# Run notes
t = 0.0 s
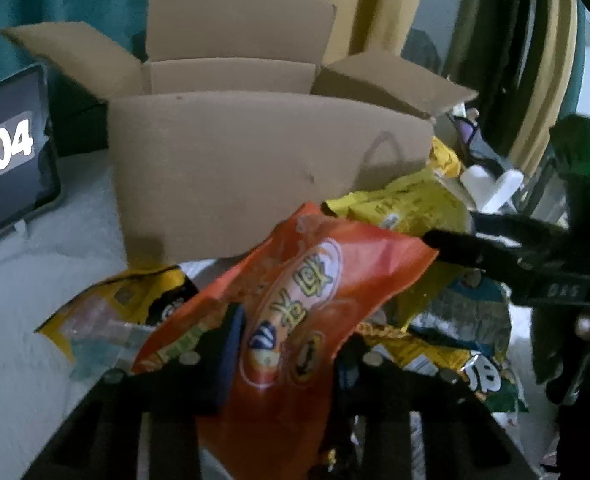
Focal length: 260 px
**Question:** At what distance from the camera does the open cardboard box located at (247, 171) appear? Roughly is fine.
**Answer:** 15 cm

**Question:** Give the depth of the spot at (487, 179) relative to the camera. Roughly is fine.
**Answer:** 33 cm

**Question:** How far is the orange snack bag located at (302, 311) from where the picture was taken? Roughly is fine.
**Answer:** 10 cm

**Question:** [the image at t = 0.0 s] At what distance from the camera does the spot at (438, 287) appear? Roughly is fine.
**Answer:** 16 cm

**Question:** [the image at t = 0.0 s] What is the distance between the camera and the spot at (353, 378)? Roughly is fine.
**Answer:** 7 cm

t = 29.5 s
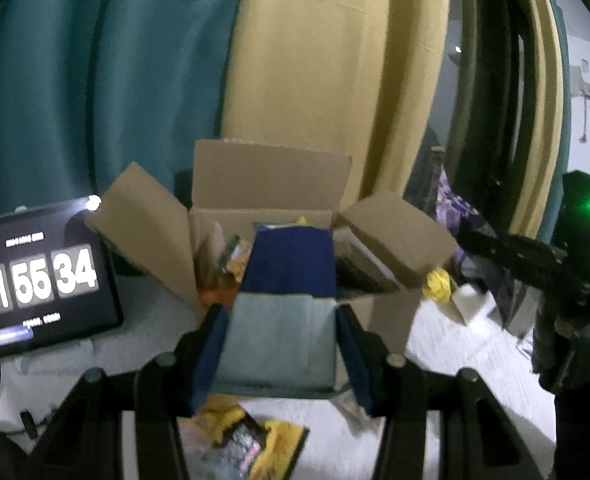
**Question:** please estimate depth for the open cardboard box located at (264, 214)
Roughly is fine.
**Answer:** 42 cm

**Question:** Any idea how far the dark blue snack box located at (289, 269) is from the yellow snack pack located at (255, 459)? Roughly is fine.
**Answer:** 19 cm

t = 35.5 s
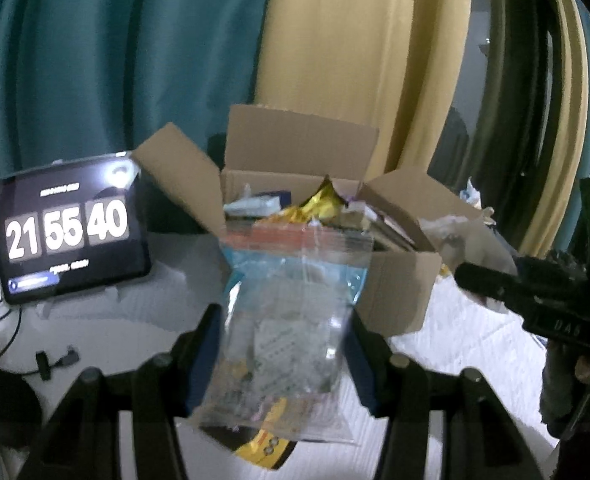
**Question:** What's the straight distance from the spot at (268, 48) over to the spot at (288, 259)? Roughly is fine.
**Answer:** 35 cm

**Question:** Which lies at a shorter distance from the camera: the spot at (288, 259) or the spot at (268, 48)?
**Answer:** the spot at (288, 259)

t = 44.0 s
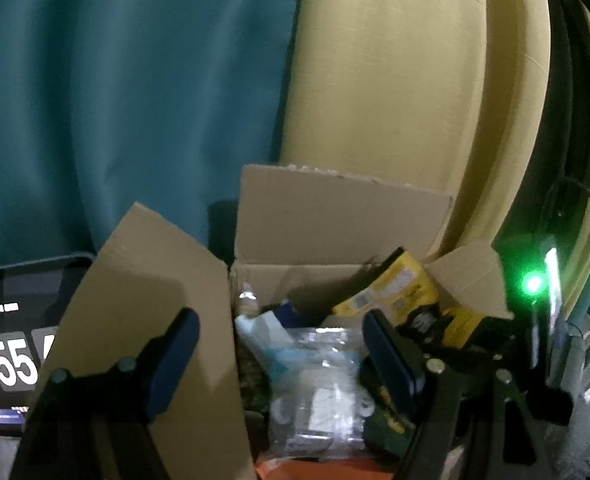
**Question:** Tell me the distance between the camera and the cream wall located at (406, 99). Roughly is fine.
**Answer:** 20 cm

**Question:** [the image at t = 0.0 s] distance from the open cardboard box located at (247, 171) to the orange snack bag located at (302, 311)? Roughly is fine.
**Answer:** 9 cm

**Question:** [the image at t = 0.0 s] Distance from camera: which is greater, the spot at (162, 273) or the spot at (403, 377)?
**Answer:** the spot at (162, 273)

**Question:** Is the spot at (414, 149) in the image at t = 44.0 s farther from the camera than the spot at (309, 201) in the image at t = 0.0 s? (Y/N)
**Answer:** Y

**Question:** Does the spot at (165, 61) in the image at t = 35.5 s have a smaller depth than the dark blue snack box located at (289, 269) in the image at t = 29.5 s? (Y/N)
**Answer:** N

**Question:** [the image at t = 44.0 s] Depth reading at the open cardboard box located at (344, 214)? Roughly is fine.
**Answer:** 26 cm

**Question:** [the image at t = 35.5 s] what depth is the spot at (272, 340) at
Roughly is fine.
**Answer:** 9 cm

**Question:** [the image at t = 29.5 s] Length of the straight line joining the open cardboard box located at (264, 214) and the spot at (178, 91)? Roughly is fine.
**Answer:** 24 cm

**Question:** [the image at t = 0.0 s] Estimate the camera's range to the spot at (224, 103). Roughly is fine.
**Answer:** 12 cm

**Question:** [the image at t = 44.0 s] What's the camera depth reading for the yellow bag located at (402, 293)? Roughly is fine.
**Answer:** 25 cm

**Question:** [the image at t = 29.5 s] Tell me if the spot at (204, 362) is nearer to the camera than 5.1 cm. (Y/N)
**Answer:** N

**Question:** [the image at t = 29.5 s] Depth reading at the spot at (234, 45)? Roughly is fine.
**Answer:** 28 cm

